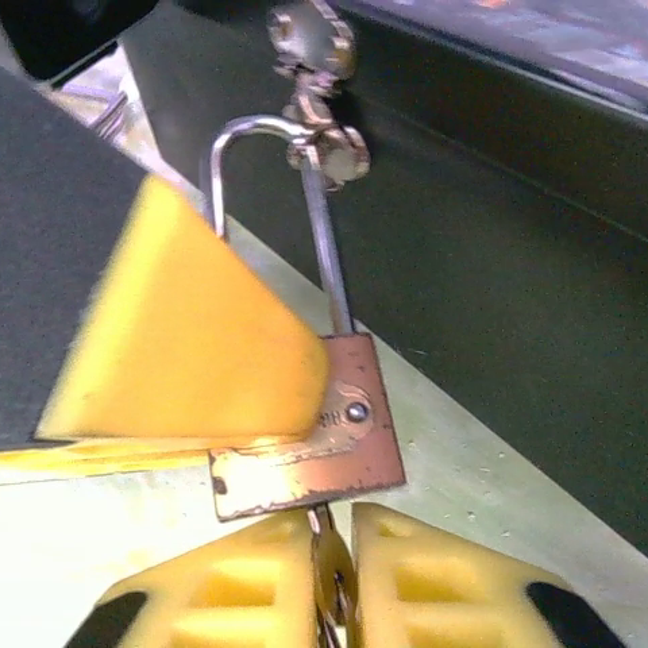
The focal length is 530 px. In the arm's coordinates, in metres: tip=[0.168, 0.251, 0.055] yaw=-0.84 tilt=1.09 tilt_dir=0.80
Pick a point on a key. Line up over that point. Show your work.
Key: at (326, 551)
Where the gripper would land: (336, 530)
Gap right in the picture ≈ 0.000 m
Gap up in the picture ≈ -0.006 m
Picture right, in the arm's axes = (cos(yaw), sin(yaw)) = (cos(-0.84), sin(-0.84)) = (0.667, -0.745)
Picture up, in the arm's axes = (-sin(yaw), cos(yaw)) = (0.745, 0.667)
Move = gap right × picture right + gap up × picture up = 0.000 × (0.667, -0.745) + (-0.006) × (0.745, 0.667) = (-0.004, -0.004) m
Target = tip + move = (0.168, 0.251) + (-0.004, -0.004) = (0.164, 0.247) m
Distance to move = √((-0.004)² + (-0.004)²) = 0.006 m
Lined up before moving (within 0.02 m)? 0.006 < 0.02, so yes
